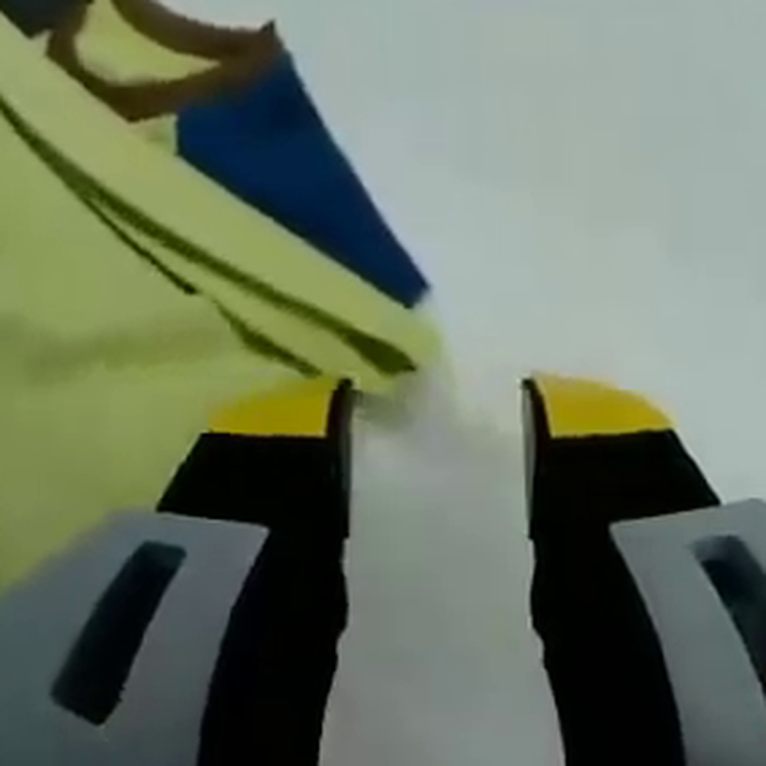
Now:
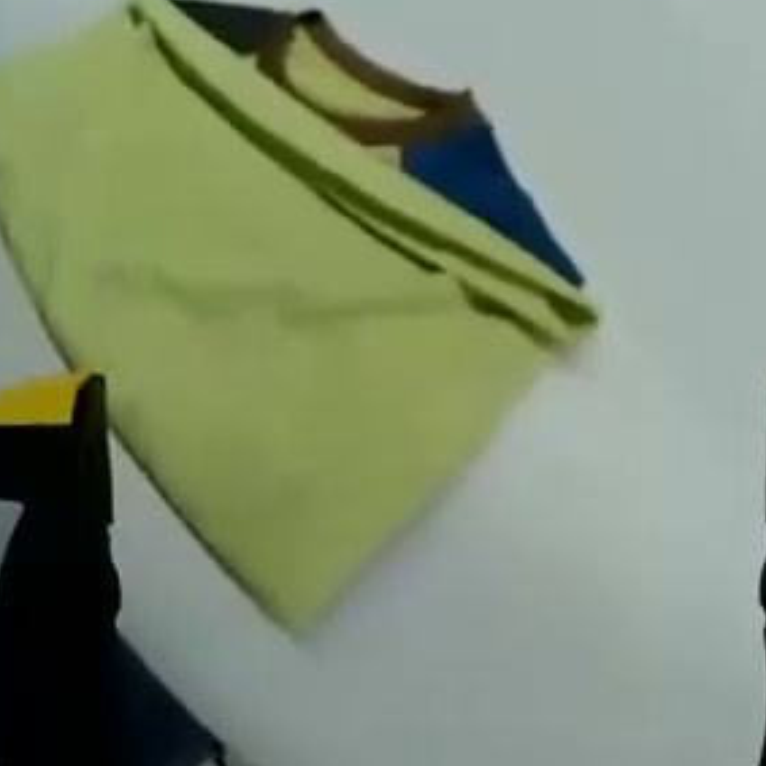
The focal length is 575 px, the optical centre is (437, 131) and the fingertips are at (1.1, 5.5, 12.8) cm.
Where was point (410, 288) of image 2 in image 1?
[166, 320]
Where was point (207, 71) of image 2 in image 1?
out of view
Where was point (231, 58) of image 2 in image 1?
[19, 42]
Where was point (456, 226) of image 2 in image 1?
[211, 230]
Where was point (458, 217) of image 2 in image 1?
[224, 210]
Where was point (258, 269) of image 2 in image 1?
[16, 299]
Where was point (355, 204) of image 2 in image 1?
[110, 207]
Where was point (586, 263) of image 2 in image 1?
[426, 258]
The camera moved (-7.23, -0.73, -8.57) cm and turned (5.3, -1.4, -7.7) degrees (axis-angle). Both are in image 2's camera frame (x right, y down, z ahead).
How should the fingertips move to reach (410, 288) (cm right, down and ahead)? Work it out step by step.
Same point in image 1: (166, 320)
Lens distortion: too large to triangulate
Depth ≈ 23.2 cm
Right of the camera ≈ -1.1 cm
Down from the camera ≈ 6.5 cm
Offset = (right, down, depth) − fingertips = (-1.1, 6.5, 23.2) − (1.1, 5.5, 12.8) = (-2.2, 1.0, 10.4) cm
Between the fingers? no
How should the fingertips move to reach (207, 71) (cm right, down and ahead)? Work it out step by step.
Same point in image 1: out of view, so can't triangulate
Depth ≈ 30.3 cm
Right of the camera ≈ -12.9 cm
Down from the camera ≈ -3.3 cm
Offset = (right, down, depth) − fingertips = (-12.9, -3.3, 30.3) − (1.1, 5.5, 12.8) = (-14.0, -8.8, 17.5) cm
Between the fingers? no
